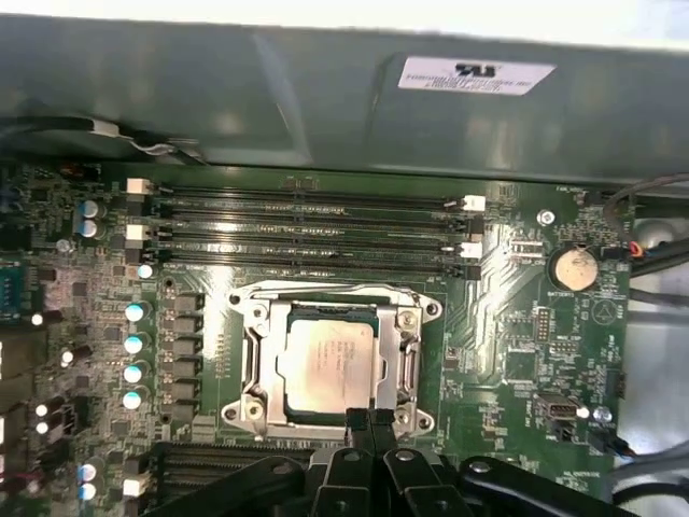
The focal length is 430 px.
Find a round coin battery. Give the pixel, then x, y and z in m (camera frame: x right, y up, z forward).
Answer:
(571, 268), at (0.107, -0.003, 0.199)

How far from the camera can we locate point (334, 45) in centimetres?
8.3

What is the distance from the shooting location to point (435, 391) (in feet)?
0.68

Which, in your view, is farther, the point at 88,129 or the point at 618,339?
the point at 618,339

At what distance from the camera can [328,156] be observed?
0.585ft

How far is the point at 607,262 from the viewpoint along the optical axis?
20.6cm

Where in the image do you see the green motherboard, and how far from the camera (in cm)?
(517, 324), 20.6 cm

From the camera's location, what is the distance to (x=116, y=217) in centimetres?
20.2

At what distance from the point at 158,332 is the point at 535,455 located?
194 mm

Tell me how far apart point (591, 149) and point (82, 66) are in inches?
6.16

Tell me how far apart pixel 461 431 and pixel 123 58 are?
0.20 metres

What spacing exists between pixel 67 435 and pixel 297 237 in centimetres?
14.8

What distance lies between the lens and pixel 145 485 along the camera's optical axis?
19.3cm

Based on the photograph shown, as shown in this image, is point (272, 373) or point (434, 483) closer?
point (434, 483)

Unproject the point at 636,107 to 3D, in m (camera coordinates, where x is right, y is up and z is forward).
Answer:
(0.074, 0.039, 0.105)

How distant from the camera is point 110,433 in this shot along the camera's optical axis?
0.21 meters

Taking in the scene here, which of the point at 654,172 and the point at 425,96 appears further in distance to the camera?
the point at 654,172

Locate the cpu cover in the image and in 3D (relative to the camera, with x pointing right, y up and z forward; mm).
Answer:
(406, 357), at (30, -44, 200)

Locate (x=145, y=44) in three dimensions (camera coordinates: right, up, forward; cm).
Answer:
(-4.2, 4.6, 9.0)

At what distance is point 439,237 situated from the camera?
20.0 centimetres
